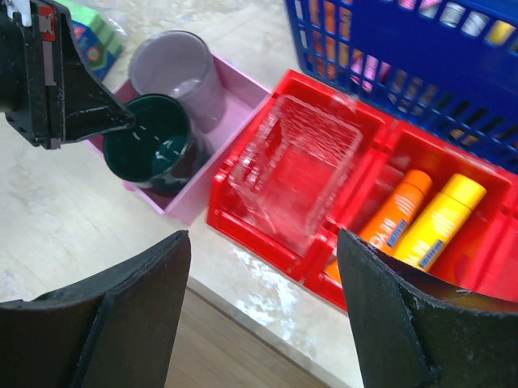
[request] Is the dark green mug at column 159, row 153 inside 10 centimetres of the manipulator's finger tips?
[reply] no
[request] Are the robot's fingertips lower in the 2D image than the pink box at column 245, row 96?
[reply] yes
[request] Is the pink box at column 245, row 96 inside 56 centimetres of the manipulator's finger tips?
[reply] yes
